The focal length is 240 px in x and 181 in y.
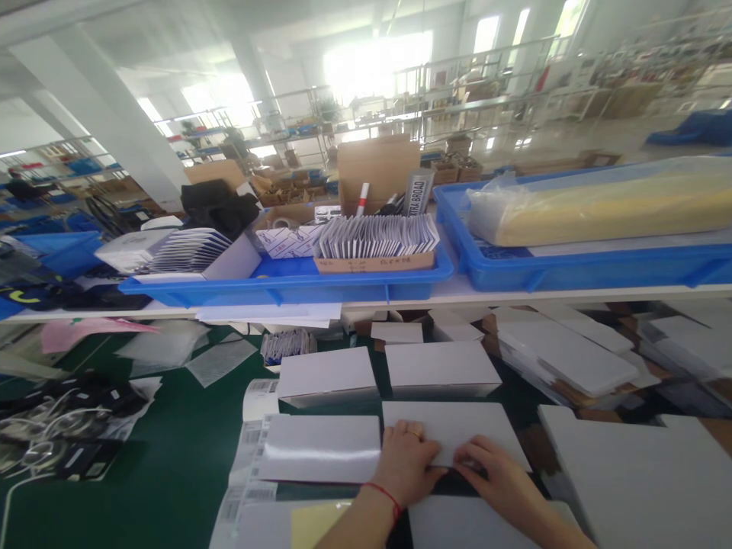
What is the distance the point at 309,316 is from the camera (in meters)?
0.31

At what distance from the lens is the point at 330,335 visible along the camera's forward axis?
795mm

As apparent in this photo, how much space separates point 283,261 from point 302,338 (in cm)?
36.3

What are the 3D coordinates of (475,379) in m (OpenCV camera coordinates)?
(0.225, 0.291, 0.525)

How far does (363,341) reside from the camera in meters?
0.77

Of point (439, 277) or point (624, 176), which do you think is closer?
point (439, 277)

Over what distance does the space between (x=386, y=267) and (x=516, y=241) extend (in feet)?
0.65

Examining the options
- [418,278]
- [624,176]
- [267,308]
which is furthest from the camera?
[624,176]

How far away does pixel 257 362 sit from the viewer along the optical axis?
751 millimetres

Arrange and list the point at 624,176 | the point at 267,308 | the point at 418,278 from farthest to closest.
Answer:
1. the point at 624,176
2. the point at 267,308
3. the point at 418,278

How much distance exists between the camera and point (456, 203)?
1.301ft

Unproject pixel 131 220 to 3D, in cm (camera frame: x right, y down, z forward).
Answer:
(-142.0, -44.0, 133.1)

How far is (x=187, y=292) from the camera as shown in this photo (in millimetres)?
303

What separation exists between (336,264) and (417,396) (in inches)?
22.13

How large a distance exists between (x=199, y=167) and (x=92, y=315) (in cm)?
42.6

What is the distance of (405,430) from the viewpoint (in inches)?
17.03

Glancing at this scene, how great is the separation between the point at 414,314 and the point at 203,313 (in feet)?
1.81

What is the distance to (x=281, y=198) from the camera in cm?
369.1

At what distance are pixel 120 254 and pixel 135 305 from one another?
0.17 m

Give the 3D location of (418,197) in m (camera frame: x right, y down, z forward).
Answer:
(0.060, -0.119, 0.294)

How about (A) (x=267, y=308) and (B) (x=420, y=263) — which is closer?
(B) (x=420, y=263)

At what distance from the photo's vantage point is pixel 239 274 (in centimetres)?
38.1

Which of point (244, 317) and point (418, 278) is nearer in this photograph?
point (418, 278)
